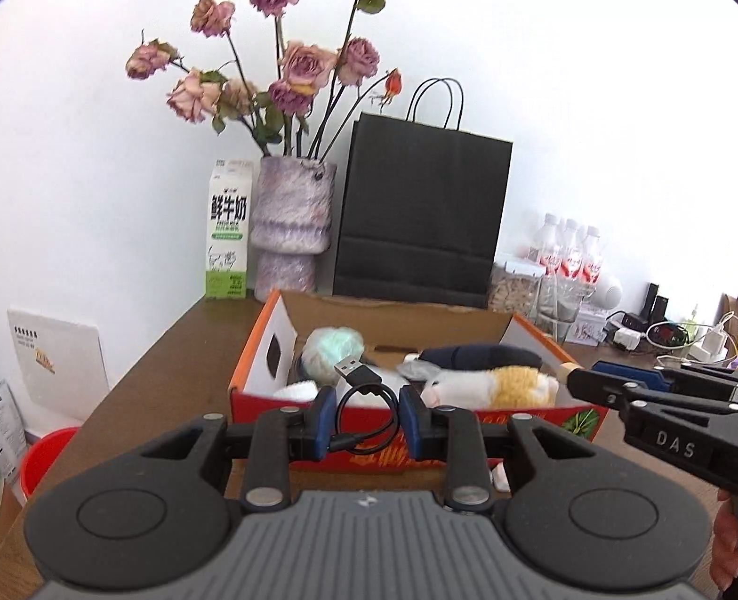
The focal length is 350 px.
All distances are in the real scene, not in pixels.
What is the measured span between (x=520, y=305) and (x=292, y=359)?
0.407 m

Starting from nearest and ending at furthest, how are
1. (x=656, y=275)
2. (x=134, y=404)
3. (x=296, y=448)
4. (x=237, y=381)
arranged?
1. (x=296, y=448)
2. (x=237, y=381)
3. (x=134, y=404)
4. (x=656, y=275)

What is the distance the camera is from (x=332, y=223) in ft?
1.864

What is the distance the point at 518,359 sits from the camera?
0.292 meters

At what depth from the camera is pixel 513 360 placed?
0.955 ft

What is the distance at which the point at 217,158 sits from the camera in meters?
0.569

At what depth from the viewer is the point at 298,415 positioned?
0.100m

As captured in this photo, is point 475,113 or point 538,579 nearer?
point 538,579

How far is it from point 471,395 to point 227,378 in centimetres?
24.2

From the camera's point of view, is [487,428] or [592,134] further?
[592,134]

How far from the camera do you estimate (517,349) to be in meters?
0.299

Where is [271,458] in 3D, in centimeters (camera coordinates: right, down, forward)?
(-2.2, 3.5, 7.1)

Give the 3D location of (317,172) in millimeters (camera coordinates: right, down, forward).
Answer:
(-74, -185, 483)

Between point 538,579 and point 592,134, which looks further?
point 592,134

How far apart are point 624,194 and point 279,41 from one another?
2.505 feet

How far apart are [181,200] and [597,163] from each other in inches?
33.96

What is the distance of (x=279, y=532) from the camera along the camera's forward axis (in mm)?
47

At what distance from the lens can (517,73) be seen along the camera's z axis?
1.787 ft

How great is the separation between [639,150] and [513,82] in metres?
0.373

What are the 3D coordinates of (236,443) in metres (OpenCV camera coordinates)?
(-0.037, 0.040, 0.088)

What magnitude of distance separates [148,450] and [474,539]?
7.5 cm

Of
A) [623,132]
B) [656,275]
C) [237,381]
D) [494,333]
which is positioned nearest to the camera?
[237,381]

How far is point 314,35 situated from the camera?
505 millimetres
